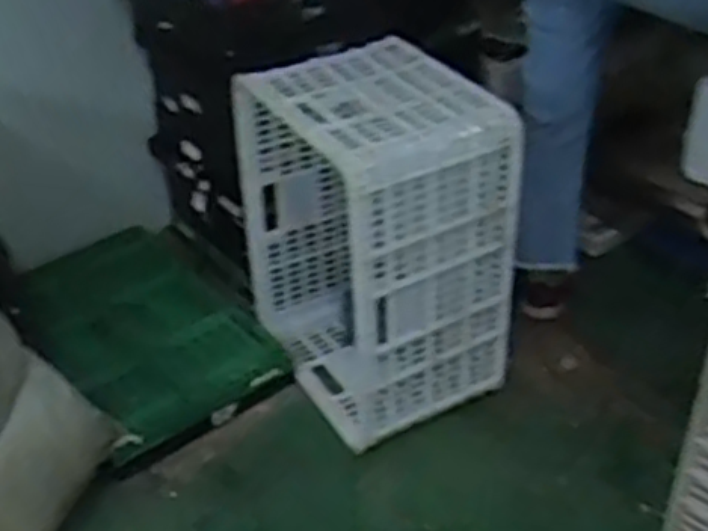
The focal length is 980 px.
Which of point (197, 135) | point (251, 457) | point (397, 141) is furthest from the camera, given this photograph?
point (197, 135)

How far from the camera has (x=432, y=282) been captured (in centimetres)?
174.0

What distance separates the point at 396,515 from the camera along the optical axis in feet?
5.98

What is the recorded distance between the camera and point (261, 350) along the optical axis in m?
1.99

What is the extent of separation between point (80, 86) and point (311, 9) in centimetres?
62.2

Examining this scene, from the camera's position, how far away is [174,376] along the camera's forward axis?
6.584 feet

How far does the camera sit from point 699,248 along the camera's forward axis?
7.406ft

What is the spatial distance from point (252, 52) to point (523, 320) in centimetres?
80.4

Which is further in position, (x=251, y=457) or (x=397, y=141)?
(x=251, y=457)

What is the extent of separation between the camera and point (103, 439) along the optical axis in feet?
5.60

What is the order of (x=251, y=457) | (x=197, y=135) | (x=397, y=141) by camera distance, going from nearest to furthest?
1. (x=397, y=141)
2. (x=251, y=457)
3. (x=197, y=135)

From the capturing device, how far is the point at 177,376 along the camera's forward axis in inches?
78.76

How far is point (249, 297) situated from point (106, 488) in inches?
24.08

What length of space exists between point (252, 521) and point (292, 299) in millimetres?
534

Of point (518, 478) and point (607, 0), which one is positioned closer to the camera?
point (607, 0)

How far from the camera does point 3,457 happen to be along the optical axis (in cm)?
150.6

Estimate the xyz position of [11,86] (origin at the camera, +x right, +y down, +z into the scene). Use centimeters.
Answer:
(-75.1, -39.2, 212.0)

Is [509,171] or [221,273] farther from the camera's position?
[221,273]

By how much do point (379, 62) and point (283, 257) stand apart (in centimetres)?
50.5

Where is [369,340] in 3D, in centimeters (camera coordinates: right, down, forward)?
(2.7, 13.3, 174.8)

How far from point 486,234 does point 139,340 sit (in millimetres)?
894

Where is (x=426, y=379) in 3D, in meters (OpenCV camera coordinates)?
(0.143, 0.225, 1.939)

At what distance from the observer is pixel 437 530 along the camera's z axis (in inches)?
70.50
